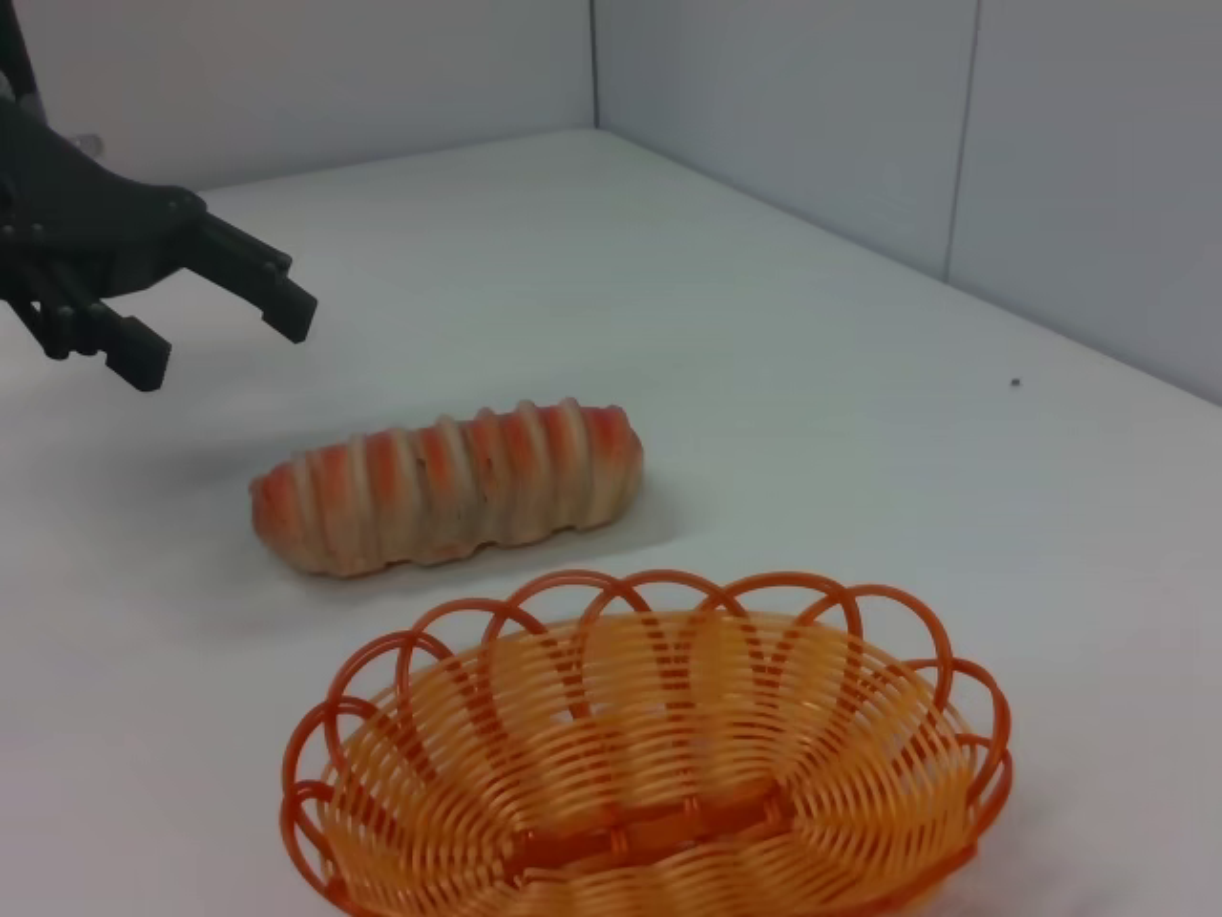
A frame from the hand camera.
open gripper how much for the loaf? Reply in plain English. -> The loaf is approximately 0.052 m in width.
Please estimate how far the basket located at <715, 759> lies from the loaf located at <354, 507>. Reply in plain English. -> From the basket located at <715, 759> to the loaf located at <354, 507> it is 0.163 m.
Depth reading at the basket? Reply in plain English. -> The depth of the basket is 0.318 m.
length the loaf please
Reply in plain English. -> Physically, the loaf is about 0.144 m in length.
